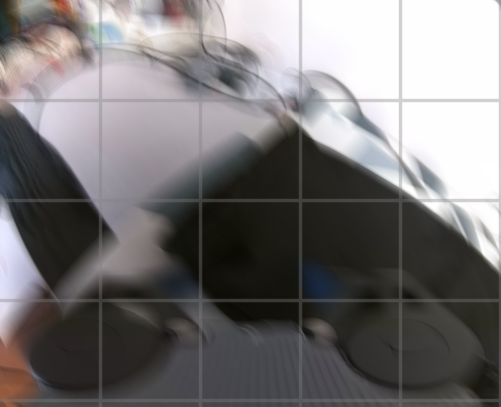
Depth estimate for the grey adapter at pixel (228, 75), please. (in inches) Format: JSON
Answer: {"estimate_in": 14.2}
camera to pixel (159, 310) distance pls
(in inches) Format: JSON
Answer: {"estimate_in": 2.8}
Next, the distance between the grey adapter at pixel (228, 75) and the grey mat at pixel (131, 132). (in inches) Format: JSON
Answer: {"estimate_in": 9.6}
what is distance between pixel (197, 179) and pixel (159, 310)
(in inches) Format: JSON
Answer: {"estimate_in": 5.3}
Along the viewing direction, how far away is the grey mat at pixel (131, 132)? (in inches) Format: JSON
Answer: {"estimate_in": 7.4}
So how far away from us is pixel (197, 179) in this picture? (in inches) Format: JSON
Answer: {"estimate_in": 7.5}
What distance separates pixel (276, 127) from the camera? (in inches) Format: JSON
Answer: {"estimate_in": 12.2}
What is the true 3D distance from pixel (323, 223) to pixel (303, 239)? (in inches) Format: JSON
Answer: {"estimate_in": 1.3}
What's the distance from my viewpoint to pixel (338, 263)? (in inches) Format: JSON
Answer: {"estimate_in": 7.2}
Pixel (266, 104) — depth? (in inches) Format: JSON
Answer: {"estimate_in": 14.3}
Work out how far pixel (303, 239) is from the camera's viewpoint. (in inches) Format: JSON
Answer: {"estimate_in": 7.4}
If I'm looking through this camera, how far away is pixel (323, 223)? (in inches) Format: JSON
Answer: {"estimate_in": 8.1}
